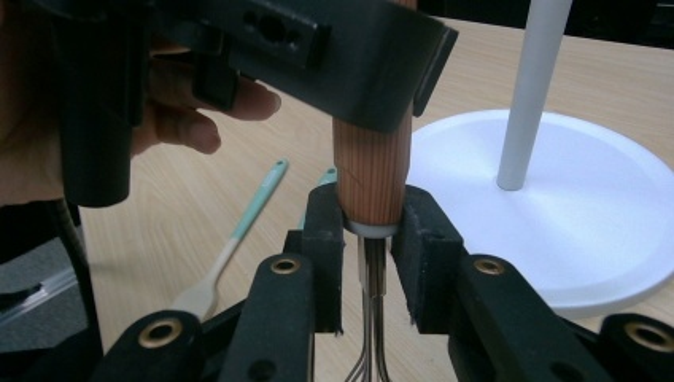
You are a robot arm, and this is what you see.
Tell me the distance from the viewpoint to pixel (488, 80). Answer in cm. A rough figure will do. Write numbers in words. Forty centimetres.
Distance of pixel (568, 88) from the lens, in cm? A rough figure will do. Write numbers in words. Thirty-six centimetres.
Camera-wise, pixel (615, 287) or the teal-handled fork at pixel (237, 229), which is closer? Pixel (615, 287).
Tell me whether pixel (491, 295) is closer to the camera than pixel (112, 156). Yep.
Give me the depth of pixel (417, 66). Answer in cm. A rough figure will do. Write numbers in words. Six centimetres.
Checking: how far is pixel (504, 61) from my camera right now, in cm? A rough figure will do. Write numbers in words. Forty-three centimetres.
